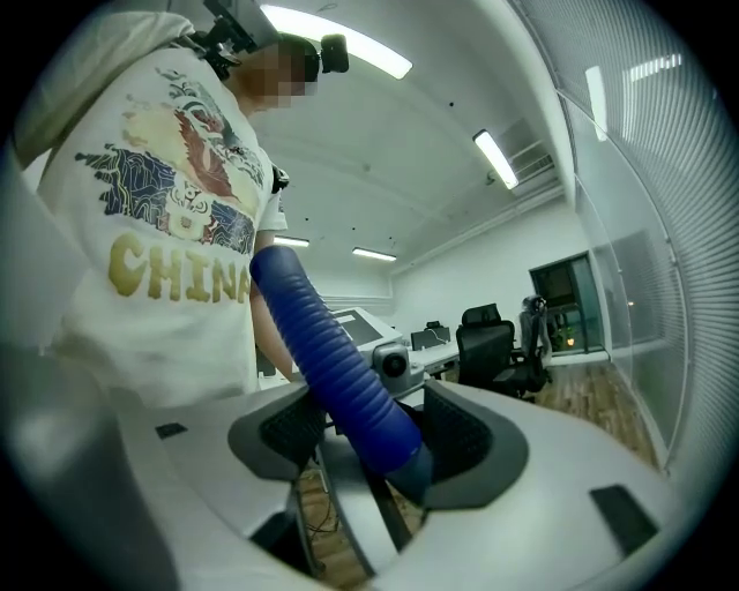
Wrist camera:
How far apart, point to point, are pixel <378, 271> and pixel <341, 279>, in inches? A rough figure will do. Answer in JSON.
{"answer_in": 56}
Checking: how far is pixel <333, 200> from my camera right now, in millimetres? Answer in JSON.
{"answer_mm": 3255}
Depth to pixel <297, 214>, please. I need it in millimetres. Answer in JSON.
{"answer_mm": 3467}
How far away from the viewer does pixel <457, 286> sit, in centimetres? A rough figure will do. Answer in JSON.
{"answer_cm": 425}
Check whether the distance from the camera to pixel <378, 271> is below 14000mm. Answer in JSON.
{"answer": true}
